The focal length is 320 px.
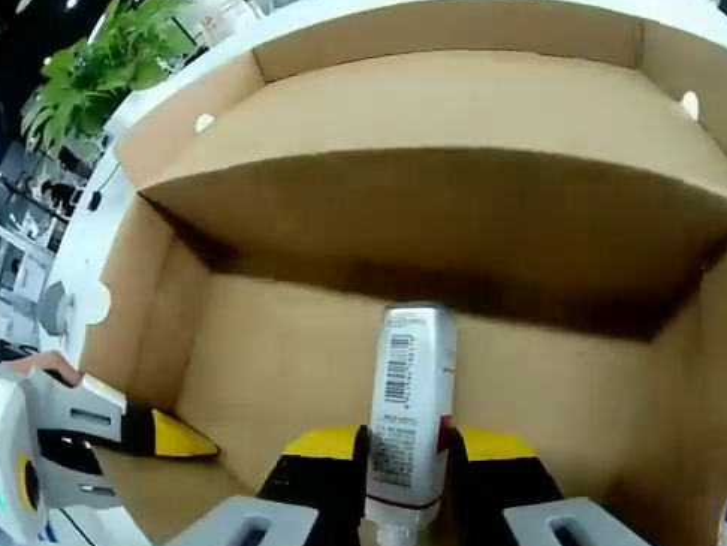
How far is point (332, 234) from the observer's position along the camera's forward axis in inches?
5.93

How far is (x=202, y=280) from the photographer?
22.5 cm

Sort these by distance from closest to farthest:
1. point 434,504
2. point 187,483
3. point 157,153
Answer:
point 434,504 → point 187,483 → point 157,153

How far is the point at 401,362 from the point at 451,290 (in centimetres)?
5.1

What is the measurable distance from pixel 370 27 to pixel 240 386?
0.26 metres

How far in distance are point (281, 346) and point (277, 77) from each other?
0.736 feet

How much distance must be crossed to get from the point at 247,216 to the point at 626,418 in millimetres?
213

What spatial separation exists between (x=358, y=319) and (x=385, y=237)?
5.0 centimetres

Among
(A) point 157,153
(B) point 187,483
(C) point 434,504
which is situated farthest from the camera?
(A) point 157,153

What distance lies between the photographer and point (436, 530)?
0.11 meters

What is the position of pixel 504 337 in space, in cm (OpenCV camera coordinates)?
(6.4, 2.9, 13.2)

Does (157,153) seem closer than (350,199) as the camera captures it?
No

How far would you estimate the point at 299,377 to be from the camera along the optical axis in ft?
0.55

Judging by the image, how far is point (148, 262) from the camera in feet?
0.58

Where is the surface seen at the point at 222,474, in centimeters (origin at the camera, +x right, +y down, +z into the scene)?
(-9.4, 12.7, 15.7)

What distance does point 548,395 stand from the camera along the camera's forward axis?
0.11 m

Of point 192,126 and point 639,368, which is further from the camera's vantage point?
point 192,126

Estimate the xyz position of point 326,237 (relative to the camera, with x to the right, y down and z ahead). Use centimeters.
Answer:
(-1.8, -1.8, 15.6)

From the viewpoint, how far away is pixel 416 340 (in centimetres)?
11.8

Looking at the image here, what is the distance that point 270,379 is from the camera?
17.5 cm

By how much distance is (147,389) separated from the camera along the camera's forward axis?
0.586 feet

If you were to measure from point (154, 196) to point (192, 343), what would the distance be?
0.11 m

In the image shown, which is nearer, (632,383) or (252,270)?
(632,383)
